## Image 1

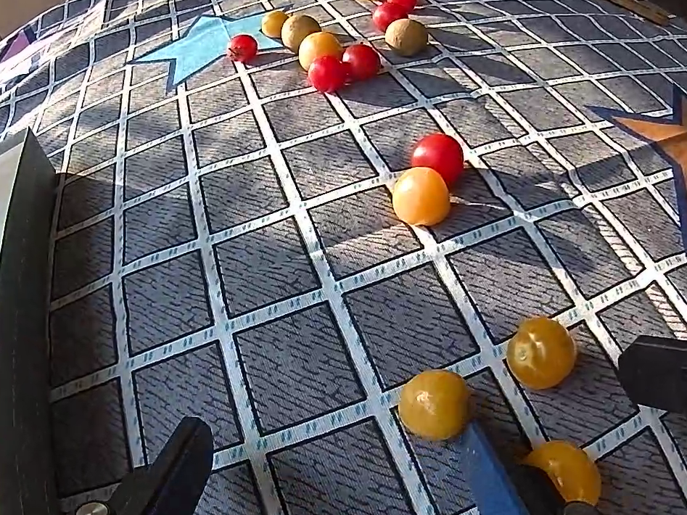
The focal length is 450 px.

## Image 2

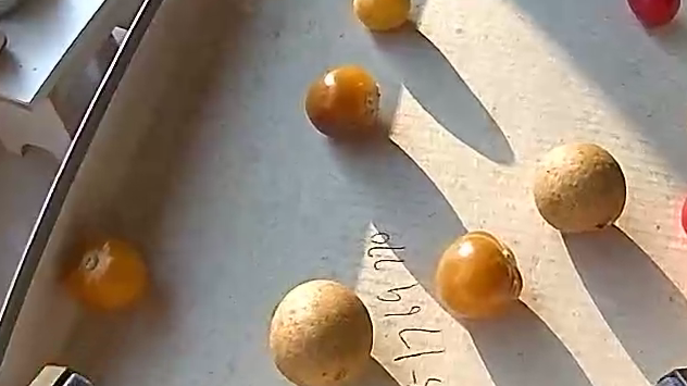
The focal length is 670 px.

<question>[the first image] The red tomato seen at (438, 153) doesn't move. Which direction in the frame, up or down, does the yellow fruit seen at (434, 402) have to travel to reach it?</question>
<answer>up</answer>
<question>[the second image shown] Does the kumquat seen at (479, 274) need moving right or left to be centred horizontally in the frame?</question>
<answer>left</answer>
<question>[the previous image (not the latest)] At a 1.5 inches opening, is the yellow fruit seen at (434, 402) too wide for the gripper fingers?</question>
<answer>No</answer>
